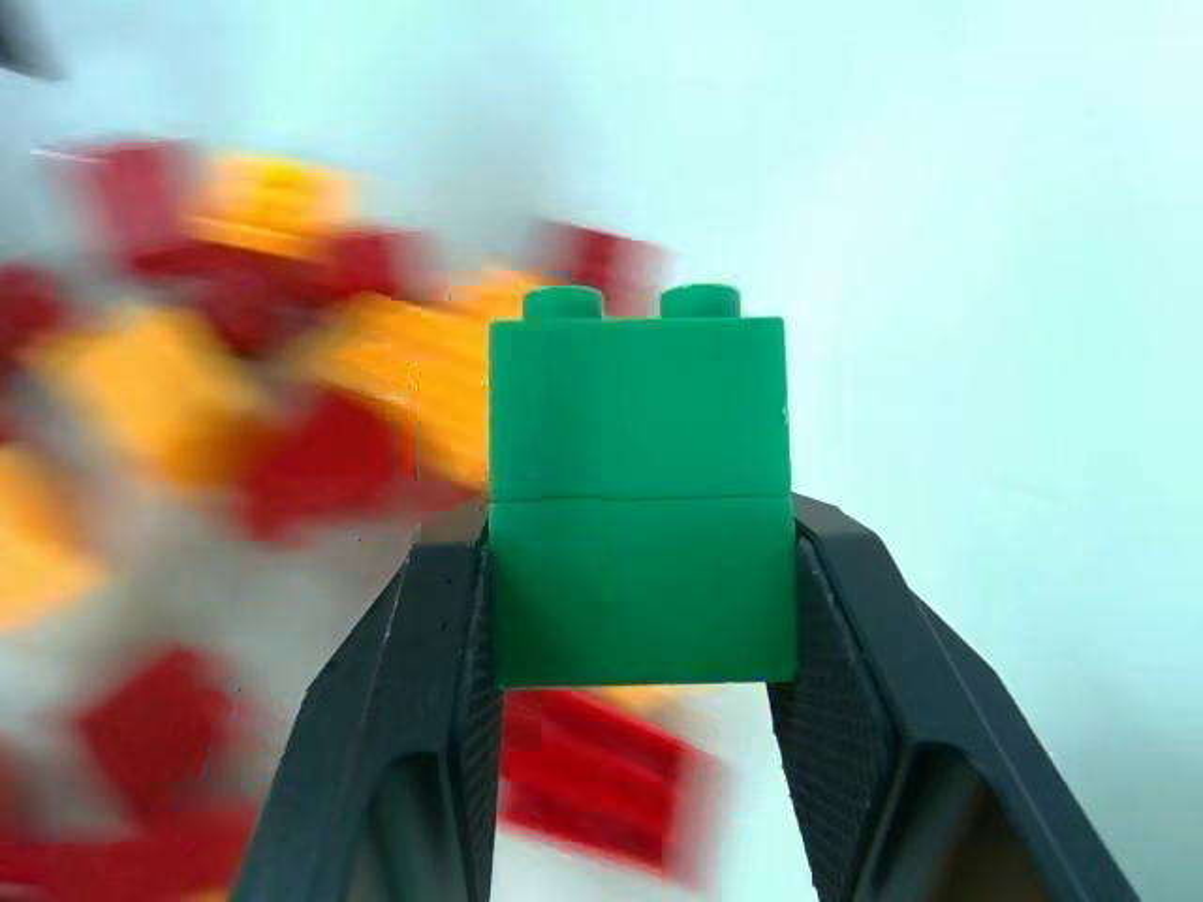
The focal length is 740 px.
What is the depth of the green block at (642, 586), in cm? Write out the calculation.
True span: about 1.9 cm
Opposite edges: (641, 502), (645, 682)
Span in pixels = sqrt((645 - 641)^2 + (682 - 502)^2) = 180 px
Distance = focal length * true span / span in pixels = 740 * 1.9 / 180 = 7.8 cm
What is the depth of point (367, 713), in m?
0.061
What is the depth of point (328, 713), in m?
0.062
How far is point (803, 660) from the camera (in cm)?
7.6
